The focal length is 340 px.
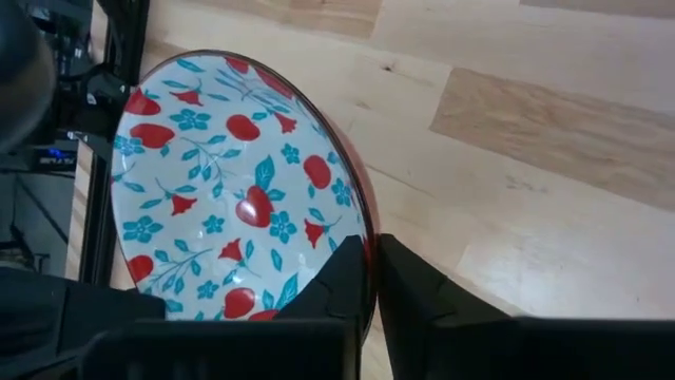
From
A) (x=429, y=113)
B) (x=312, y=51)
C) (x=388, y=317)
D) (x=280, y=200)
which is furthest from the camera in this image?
(x=312, y=51)

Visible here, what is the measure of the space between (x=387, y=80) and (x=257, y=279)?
185mm

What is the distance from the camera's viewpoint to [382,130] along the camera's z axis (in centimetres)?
27.1

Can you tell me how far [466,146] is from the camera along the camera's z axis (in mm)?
234

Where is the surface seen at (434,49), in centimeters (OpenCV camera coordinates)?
(6.7, -10.3, 24.3)

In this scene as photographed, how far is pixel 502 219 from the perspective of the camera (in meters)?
0.223

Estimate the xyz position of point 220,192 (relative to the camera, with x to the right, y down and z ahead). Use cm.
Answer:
(-5.5, 0.0, 15.8)

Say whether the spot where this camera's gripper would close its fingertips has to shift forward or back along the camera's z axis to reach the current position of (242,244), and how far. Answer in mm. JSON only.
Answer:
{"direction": "forward", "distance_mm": 47}

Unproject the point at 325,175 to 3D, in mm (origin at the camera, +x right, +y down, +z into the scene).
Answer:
(-5, -7, 130)

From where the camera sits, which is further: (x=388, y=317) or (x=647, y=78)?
(x=647, y=78)

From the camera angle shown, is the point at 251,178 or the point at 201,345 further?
the point at 251,178

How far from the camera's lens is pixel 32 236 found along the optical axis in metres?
3.399

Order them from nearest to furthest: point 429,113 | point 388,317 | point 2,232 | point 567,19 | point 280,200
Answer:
point 388,317 < point 280,200 < point 567,19 < point 429,113 < point 2,232

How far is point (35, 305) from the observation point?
0.131 m

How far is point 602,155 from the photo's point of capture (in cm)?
19.1

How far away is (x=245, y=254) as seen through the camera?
0.511 ft

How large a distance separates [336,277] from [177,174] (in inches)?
4.41

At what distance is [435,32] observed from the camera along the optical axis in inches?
9.53

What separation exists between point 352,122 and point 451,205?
10.6 centimetres

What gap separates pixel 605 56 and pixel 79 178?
0.784 meters

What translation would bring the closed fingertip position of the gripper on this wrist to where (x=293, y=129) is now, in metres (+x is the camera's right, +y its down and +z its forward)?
(-0.028, -0.044, 0.023)

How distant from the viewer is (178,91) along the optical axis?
134 mm

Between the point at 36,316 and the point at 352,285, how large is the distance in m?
0.137

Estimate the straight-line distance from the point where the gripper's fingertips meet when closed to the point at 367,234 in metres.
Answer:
0.018

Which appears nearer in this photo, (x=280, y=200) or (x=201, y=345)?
(x=201, y=345)

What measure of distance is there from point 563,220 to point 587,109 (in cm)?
6.5

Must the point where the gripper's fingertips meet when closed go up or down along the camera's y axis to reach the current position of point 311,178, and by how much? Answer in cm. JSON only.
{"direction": "up", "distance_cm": 2.5}
